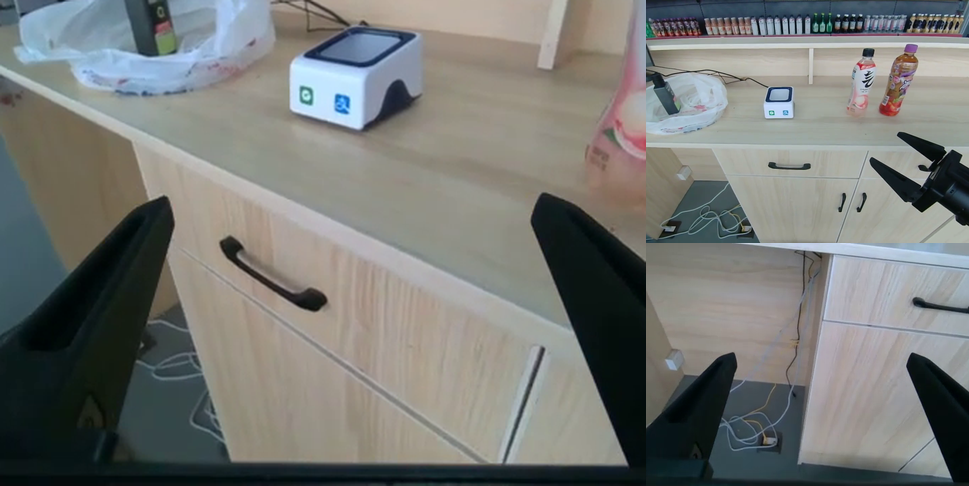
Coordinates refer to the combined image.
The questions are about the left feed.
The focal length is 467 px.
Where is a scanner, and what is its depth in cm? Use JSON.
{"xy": [352, 78], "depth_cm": 41.8}
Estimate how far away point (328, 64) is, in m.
0.44
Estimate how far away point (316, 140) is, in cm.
43.1
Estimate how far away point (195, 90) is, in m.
0.58
